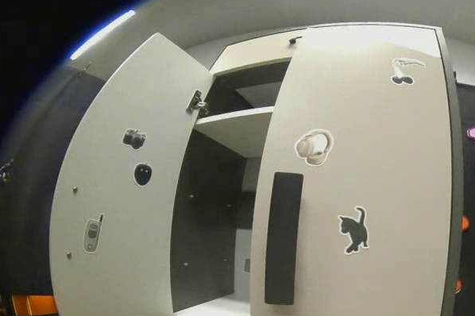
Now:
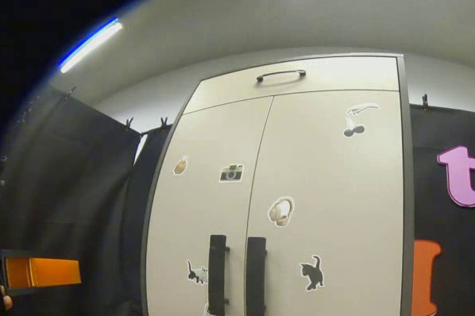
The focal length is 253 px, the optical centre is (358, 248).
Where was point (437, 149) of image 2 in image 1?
[467, 124]
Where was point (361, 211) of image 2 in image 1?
[410, 168]
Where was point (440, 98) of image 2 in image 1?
[468, 77]
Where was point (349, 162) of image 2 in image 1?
[396, 117]
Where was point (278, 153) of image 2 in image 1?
[316, 104]
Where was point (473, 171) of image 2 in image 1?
out of view
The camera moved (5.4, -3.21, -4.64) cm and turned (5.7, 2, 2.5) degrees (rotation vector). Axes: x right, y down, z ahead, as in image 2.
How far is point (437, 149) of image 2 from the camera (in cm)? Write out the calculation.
In image 1: (467, 124)
Lens distortion: too large to triangulate
Depth by eye ~ 96.2 cm
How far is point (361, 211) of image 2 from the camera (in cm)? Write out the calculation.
In image 1: (410, 168)
Lens distortion: too large to triangulate
Depth by eye ~ 41.3 cm
